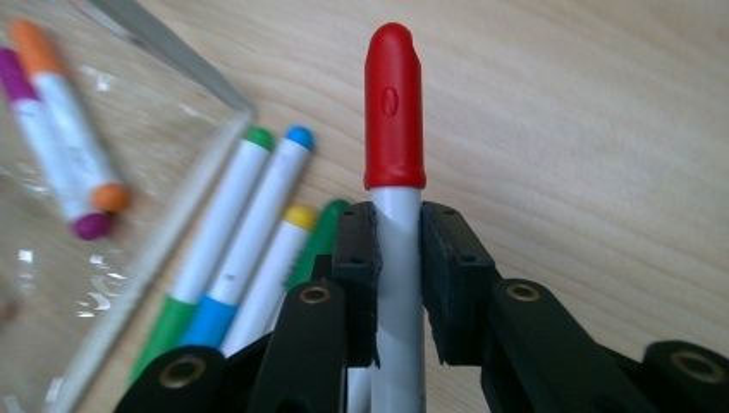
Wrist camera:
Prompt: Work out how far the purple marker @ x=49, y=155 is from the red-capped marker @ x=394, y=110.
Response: 19 cm

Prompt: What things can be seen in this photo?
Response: Several colored markers, a clear plastic pouch and a black gripper are in view.

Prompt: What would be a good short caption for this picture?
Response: Gripper holding a red-capped marker

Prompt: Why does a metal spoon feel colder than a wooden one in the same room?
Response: Metal conducts heat away from your hand faster than wood does.

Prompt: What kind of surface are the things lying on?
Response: They are on a light surface with a wood-grain look.

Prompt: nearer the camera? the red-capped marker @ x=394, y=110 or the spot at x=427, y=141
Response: The red-capped marker @ x=394, y=110

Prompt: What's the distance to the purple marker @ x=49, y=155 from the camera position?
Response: 19 cm

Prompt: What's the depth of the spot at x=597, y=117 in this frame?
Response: 18 cm

